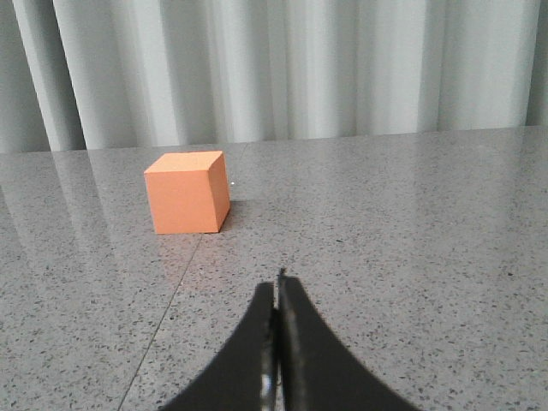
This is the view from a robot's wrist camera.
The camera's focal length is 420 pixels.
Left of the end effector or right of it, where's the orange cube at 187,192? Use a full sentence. For alignment with the orange cube at 187,192, the direction of travel is left.
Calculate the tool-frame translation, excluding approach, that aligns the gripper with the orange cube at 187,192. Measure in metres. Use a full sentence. In the gripper's own frame, pointing the fingers straight at the orange cube at 187,192 calls for a shift of 0.081 m left and 0.060 m down.
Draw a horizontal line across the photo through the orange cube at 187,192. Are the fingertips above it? No.
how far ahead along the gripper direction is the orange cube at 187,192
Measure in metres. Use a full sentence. Along the tool axis, the orange cube at 187,192 sits beyond the tool tip by 0.258 m.
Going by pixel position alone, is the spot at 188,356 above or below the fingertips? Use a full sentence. The spot at 188,356 appears below the fingertips in the photo.
